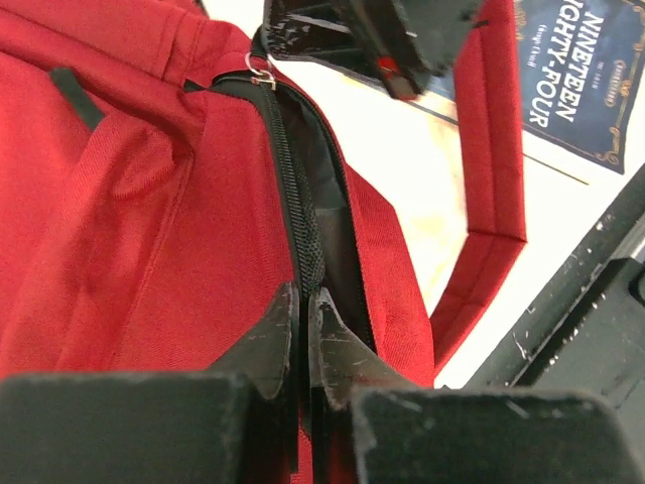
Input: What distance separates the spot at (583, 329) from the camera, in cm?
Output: ~33.6 cm.
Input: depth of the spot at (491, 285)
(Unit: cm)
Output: ~28.6 cm.
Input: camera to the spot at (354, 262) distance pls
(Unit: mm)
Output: ~158 mm.
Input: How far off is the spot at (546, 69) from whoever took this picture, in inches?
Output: ~12.6 in.
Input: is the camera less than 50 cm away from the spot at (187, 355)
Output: Yes.
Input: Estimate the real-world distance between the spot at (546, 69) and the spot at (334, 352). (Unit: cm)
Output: ~31.9 cm.
